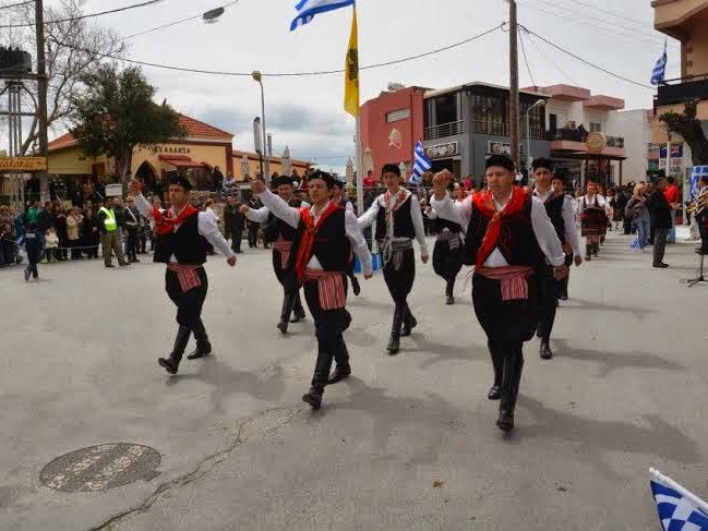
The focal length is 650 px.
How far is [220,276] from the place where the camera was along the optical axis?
13304 millimetres

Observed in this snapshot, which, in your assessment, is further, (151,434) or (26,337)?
(26,337)

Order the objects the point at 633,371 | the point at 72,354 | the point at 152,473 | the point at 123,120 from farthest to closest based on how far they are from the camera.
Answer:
the point at 123,120 > the point at 72,354 > the point at 633,371 > the point at 152,473

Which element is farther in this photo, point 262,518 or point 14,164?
point 14,164

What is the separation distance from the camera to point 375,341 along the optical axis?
7.28m

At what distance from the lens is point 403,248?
7.20 metres

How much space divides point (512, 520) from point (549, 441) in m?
1.12

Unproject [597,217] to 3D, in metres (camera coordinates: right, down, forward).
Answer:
(4.68, -0.92, 12.60)

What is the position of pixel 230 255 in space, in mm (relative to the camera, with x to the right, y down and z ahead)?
(-1233, -98, 6486)

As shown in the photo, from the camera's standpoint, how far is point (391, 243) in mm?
7210

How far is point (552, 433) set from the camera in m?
4.45

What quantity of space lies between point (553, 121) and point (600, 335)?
38.5 metres

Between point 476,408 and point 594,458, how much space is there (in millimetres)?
1123

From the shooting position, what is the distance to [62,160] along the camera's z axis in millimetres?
33680

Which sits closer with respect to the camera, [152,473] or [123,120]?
[152,473]

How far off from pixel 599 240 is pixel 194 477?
13.9 meters

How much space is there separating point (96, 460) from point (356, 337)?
3.74 m

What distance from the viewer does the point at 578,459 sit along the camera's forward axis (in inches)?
158

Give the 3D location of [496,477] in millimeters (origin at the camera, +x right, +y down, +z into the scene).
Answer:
(834, 1235, 3810)

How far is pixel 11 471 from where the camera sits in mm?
4089

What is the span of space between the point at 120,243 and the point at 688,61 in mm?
20459

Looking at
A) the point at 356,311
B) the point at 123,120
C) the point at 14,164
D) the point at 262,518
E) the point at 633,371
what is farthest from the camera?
the point at 123,120

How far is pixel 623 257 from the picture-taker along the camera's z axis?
1512 cm
